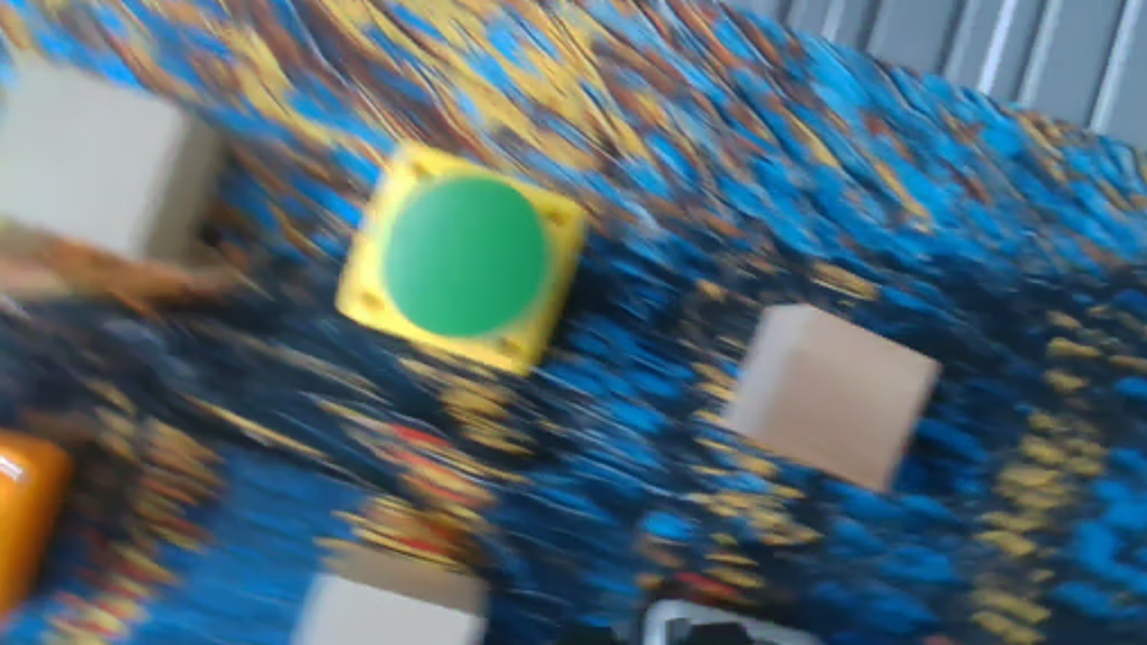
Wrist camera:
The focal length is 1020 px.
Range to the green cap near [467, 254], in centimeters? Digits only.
35.6
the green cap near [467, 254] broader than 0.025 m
Yes
